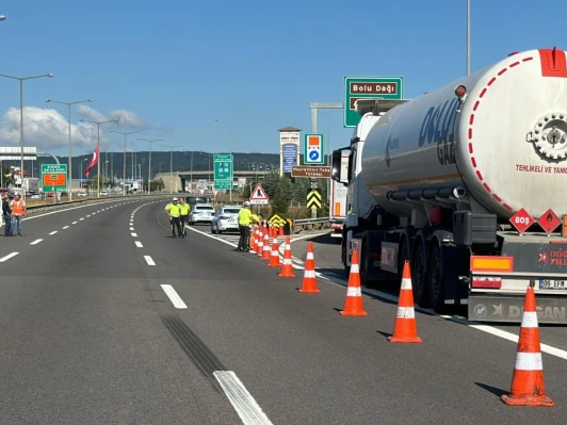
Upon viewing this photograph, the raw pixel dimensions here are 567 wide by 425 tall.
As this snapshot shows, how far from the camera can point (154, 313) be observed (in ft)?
38.8

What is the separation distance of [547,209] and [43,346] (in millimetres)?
6318

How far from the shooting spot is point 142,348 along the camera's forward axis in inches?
352

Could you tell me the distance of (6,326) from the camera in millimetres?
10425

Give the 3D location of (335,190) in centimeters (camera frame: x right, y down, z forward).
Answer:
(184, -80, 3186)

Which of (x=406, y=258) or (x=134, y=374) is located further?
(x=406, y=258)

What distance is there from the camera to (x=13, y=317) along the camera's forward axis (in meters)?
11.2

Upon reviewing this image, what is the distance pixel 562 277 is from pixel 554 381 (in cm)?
378

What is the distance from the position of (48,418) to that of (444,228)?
7766mm

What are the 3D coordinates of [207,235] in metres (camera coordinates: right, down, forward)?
(-3.44, 1.06, 40.75)

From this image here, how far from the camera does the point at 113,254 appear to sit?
24.9m

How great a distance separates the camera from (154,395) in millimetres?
6776

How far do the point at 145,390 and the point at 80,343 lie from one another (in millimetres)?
2491

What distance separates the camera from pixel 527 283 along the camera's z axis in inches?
434

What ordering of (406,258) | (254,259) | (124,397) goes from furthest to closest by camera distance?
1. (254,259)
2. (406,258)
3. (124,397)

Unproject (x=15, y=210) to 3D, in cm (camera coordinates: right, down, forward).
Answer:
(-1026, -8, 3479)

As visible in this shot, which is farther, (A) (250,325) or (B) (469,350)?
(A) (250,325)

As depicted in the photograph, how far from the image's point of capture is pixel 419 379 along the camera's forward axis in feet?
24.6

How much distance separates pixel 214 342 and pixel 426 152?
5.08 metres

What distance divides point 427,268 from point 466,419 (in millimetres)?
6863

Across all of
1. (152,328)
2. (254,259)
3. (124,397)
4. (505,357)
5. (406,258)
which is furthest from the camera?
(254,259)

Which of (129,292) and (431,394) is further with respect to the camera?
(129,292)

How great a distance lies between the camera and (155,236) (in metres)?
36.5
